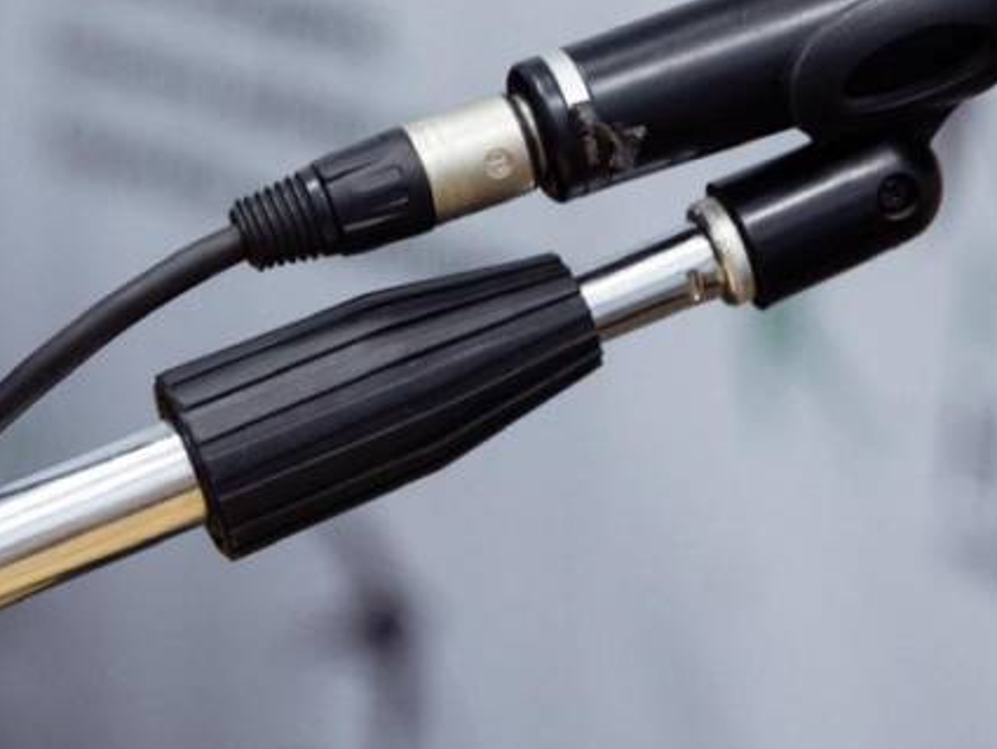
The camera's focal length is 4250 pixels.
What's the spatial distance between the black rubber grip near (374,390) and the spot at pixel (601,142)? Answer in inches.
2 in
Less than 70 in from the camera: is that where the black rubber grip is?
Yes
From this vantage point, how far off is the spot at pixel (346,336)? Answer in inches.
29 in
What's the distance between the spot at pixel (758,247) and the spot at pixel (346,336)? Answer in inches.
3 in
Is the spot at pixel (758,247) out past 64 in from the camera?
No
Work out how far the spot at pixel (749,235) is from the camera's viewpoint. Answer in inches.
29 in
